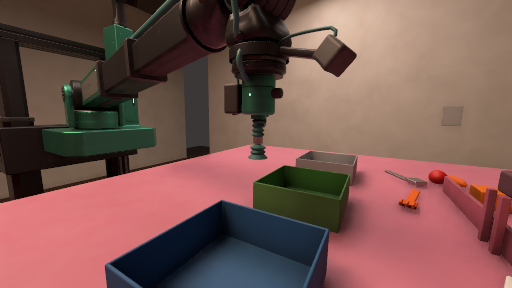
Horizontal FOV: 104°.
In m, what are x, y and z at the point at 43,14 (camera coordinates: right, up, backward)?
(-2.473, 1.507, -2.363)

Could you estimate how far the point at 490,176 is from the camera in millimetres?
564

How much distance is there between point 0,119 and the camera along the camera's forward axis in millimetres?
739

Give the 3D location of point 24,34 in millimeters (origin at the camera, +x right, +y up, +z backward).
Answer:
(-868, 410, -761)

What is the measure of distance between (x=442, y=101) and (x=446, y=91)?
0.101m

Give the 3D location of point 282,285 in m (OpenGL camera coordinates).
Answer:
(0.025, -0.134, -0.192)

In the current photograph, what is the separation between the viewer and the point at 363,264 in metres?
0.224

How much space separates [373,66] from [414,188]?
2.357 meters

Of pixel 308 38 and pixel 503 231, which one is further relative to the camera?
pixel 308 38

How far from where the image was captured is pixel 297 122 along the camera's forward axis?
9.438ft

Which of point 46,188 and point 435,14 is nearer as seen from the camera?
point 435,14

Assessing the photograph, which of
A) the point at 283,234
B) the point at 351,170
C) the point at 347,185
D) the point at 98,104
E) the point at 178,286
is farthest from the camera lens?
the point at 98,104

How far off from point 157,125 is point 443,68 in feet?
13.436

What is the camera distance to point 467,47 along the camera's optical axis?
1955 mm

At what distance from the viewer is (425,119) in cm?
217.5

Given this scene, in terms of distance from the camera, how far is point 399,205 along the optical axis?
1.226ft

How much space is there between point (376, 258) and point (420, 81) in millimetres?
2632

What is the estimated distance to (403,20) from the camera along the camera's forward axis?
7.110ft

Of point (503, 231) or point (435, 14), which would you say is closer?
point (503, 231)

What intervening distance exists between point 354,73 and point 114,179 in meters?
2.659

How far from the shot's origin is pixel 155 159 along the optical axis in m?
3.757

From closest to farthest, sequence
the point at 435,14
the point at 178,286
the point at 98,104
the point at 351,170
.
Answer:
the point at 178,286
the point at 351,170
the point at 98,104
the point at 435,14

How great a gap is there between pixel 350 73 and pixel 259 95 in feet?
8.700
